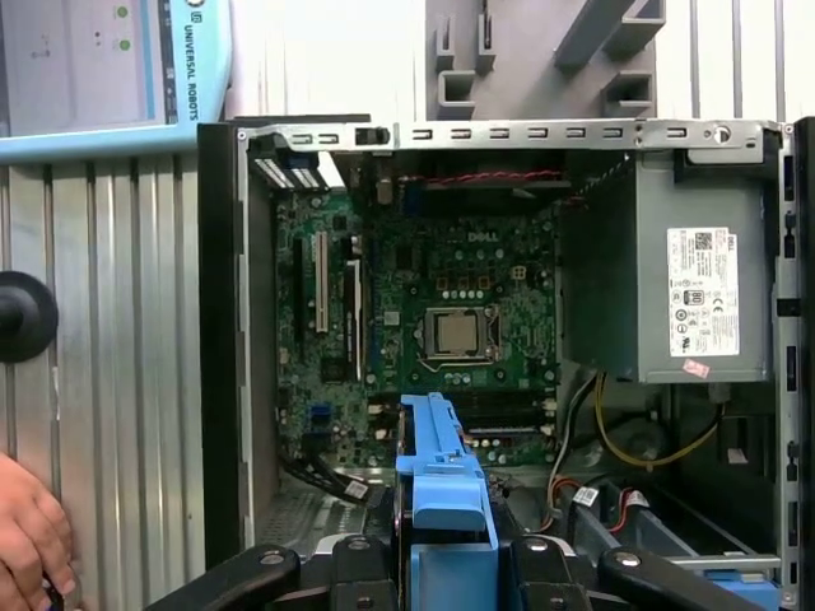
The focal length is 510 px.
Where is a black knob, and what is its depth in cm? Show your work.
Location: (19, 320)
Endpoints: (29, 275), (29, 359)
Span in the image = 359 - 275 = 84 px
True span ~ 7.7 cm
Distance = focal length * true span / span in the image = 510 * 7.7 / 84 = 46.8 cm
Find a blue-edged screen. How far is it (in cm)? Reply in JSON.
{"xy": [103, 65], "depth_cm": 42.8}
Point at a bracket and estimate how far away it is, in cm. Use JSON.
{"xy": [439, 472], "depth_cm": 14.4}
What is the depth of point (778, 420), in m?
0.295
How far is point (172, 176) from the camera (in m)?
0.456
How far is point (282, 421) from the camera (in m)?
0.430
